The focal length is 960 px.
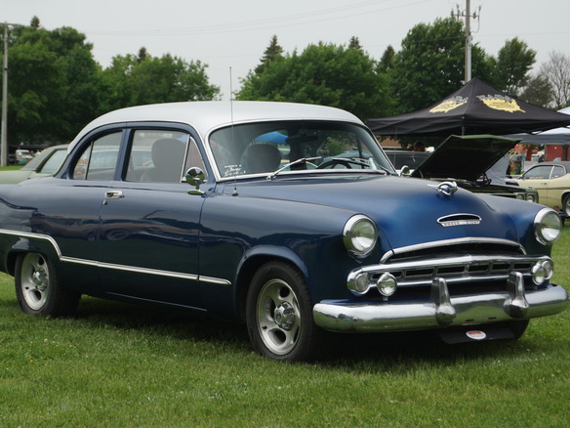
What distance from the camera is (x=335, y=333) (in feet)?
18.2

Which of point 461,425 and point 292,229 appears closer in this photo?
point 461,425

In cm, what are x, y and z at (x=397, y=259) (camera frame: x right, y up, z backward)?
(62, -25, -527)

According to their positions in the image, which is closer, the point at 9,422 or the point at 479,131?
the point at 9,422

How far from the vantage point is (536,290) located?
592cm

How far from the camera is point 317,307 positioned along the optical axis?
519cm

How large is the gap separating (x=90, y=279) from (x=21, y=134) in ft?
239

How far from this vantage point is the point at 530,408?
4497mm

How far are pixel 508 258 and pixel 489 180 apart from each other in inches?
321

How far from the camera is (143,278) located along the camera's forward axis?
6.43 meters

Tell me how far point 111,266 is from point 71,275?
1.94 feet

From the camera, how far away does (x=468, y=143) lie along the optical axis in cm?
1258

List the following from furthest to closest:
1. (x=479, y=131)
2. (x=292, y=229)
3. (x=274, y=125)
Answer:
(x=479, y=131)
(x=274, y=125)
(x=292, y=229)

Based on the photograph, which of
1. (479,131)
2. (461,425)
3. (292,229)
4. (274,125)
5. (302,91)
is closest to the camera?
(461,425)

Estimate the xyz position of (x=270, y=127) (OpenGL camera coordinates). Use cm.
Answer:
(-10, 58, -646)

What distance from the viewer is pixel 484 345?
20.4 feet

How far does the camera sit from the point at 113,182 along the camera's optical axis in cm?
687

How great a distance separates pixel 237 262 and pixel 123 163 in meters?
1.62

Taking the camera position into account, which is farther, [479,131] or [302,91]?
[302,91]

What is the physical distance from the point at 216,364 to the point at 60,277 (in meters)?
2.16

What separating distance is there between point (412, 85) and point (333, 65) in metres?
7.94

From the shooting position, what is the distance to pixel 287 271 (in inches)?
214

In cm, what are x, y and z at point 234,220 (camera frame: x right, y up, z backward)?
(-30, -4, -578)
